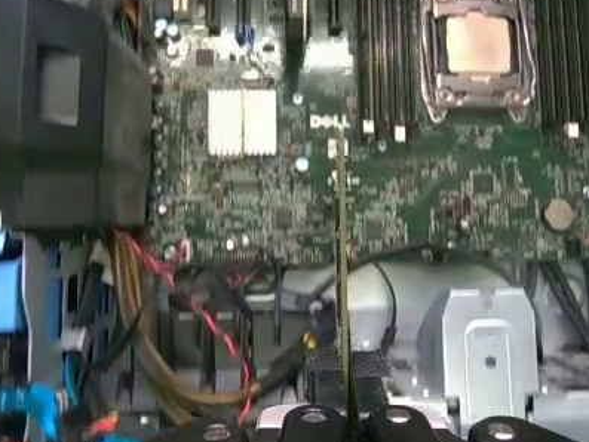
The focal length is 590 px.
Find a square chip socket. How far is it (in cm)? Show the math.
Position in the image: (478, 48)
Endpoints: (422, 47), (530, 44)
Span in the image = sqrt((530 - 422)**2 + (47 - 44)**2) = 108 px
True span ~ 7.5 cm
Depth = focal length * true span / span in the image = 590 * 7.5 / 108 = 41.0 cm
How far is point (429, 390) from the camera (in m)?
0.306
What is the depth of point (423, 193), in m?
0.389
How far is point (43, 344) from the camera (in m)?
0.258
